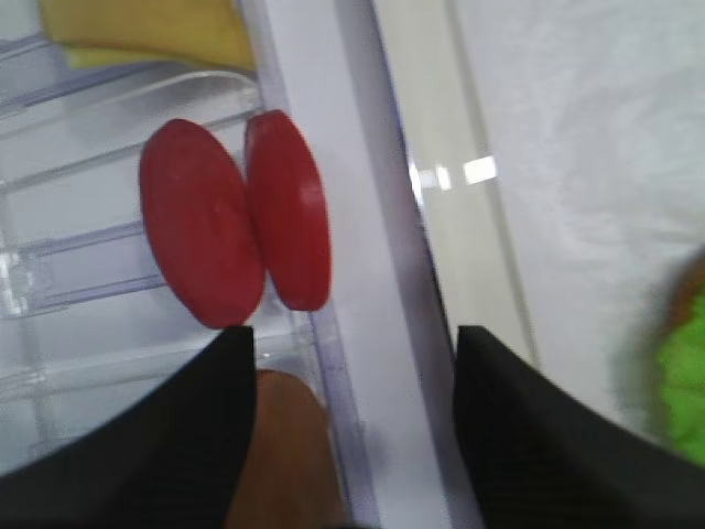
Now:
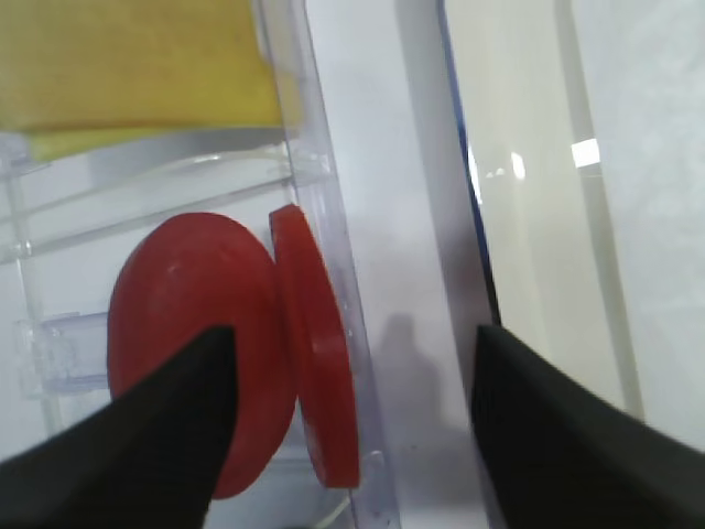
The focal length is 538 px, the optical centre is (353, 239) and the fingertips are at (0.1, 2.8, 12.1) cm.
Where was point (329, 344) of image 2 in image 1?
[313, 193]
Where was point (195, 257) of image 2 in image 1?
[192, 151]
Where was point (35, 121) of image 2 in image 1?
[74, 36]
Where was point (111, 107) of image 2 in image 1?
[127, 33]
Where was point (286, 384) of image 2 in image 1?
[258, 261]
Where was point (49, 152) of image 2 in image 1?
[78, 64]
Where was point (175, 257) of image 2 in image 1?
[181, 150]
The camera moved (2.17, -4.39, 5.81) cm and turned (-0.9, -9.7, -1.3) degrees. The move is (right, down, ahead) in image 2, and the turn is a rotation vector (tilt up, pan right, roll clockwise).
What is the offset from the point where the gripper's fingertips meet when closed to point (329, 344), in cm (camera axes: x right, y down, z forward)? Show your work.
Same point in image 1: (313, 193)
Lens distortion: small
Corrected for the turn = (313, 193) rotated by (0.9, 9.7, 1.3) degrees = (405, 184)
Shift in y = 184 - 344 = -160 px
Pixels from centre = 184 - 239 = -55 px
Depth = (focal length * move down - pixels from centre * move ahead) / shift = (538 * (-4.39) - (-55) * 5.81) / (-160) = (-2361.82 - (-319.55)) / (-160) = -2042.27 / (-160) = 12.8 cm
Right of the camera = (x - centre x) * depth / focal length = (329 - 353) * 12.8 / 538 = -0.6 cm
Down from the camera = (y - centre y) * depth / focal length = (344 - 239) * 12.8 / 538 = 2.5 cm
Offset = (right, down, depth) - fingertips = (-0.6, 2.5, 12.8) - (0.1, 2.8, 12.1) = (-0.7, -0.3, 0.7) cm
Between the fingers? maybe
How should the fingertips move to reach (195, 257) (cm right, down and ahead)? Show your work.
Same point in image 1: (192, 151)
Lens distortion: small
Corrected for the turn = (192, 151) rotated by (0.9, 9.7, 1.3) degrees = (289, 143)
Shift in y = 143 - 257 = -114 px
Pixels from centre = 143 - 239 = -96 px
Depth = (focal length * move down - pixels from centre * move ahead) / shift = (538 * (-4.39) - (-96) * 5.81) / (-114) = (-2361.82 - (-557.76)) / (-114) = -1804.06 / (-114) = 15.8 cm
Right of the camera = (x - centre x) * depth / focal length = (195 - 353) * 15.8 / 538 = -4.6 cm
Down from the camera = (y - centre y) * depth / focal length = (257 - 239) * 15.8 / 538 = 0.5 cm
Offset = (right, down, depth) - fingertips = (-4.6, 0.5, 15.8) - (0.1, 2.8, 12.1) = (-4.7, -2.3, 3.7) cm
Between the fingers? no
